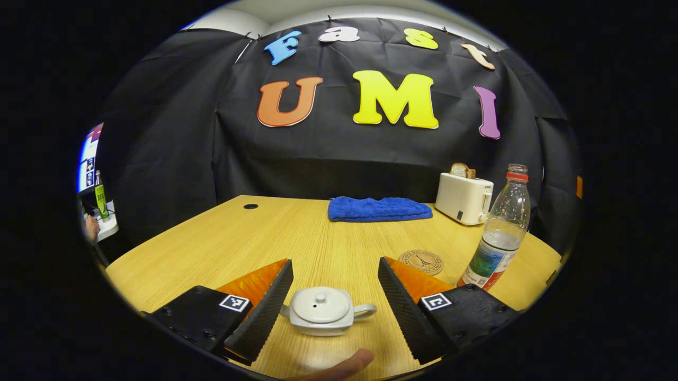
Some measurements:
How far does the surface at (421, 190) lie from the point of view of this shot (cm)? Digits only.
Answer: 60.4
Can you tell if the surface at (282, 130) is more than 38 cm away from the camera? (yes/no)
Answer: yes
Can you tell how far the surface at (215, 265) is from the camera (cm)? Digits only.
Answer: 21.3
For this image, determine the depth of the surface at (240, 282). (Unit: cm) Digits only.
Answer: 9.0
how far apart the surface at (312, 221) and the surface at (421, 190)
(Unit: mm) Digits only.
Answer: 436
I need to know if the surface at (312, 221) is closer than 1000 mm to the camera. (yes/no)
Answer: yes
